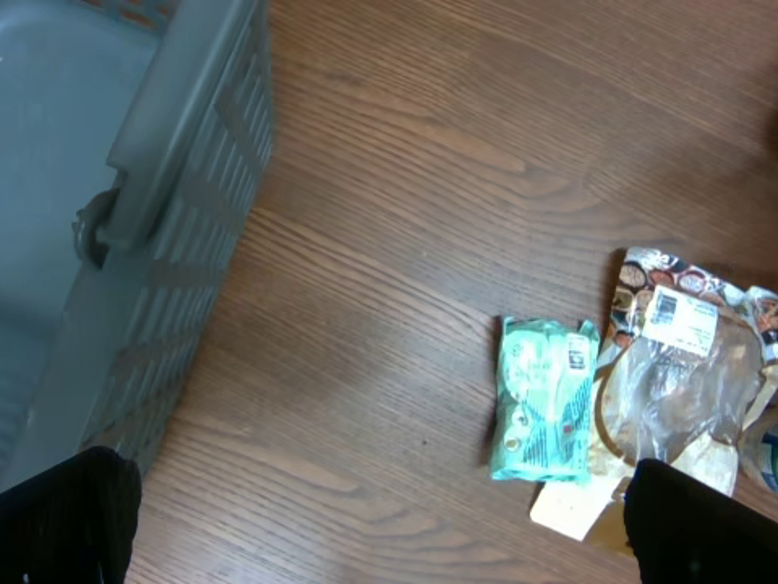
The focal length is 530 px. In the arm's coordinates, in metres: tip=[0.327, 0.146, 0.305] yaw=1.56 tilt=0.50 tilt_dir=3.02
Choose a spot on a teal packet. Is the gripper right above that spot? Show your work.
Teal packet: pixel (548, 354)
Spot straight below the gripper: (351, 353)
Gap right in the picture: about 0.145 m
Gap up in the picture: about 0.001 m
Picture right, in the arm's axes = (cos(yaw), sin(yaw)) = (cos(1.56), sin(1.56)) = (0.011, 1.000)
Picture up, in the arm's axes = (-sin(yaw), cos(yaw)) = (-1.000, 0.011)
Move = gap right * picture right + gap up * picture up = 0.145 * (0.011, 1.000) + 0.001 * (-1.000, 0.011) = (0.001, 0.145) m
Goal = tip + move = (0.327, 0.146) + (0.001, 0.145) = (0.328, 0.291) m
Length of the move = sqrt(0.001^2 + 0.145^2) = 0.145 m
Lined up (within 0.02 m)? 0.145 >= 0.02, so no
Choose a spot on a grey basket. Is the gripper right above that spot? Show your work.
Grey basket: pixel (41, 103)
Spot straight below the gripper: (351, 353)
Gap right in the picture: about -0.228 m
Gap up in the picture: about 0.183 m
Picture right, in the arm's axes = (cos(yaw), sin(yaw)) = (cos(1.56), sin(1.56)) = (0.011, 1.000)
Picture up, in the arm's axes = (-sin(yaw), cos(yaw)) = (-1.000, 0.011)
Move = gap right * picture right + gap up * picture up = -0.228 * (0.011, 1.000) + 0.183 * (-1.000, 0.011) = (-0.186, -0.226) m
Goal = tip + move = (0.327, 0.146) + (-0.186, -0.226) = (0.141, -0.080) m
Length of the move = sqrt((-0.186)^2 + (-0.226)^2) = 0.293 m
Lined up (within 0.02 m)? 0.293 >= 0.02, so no
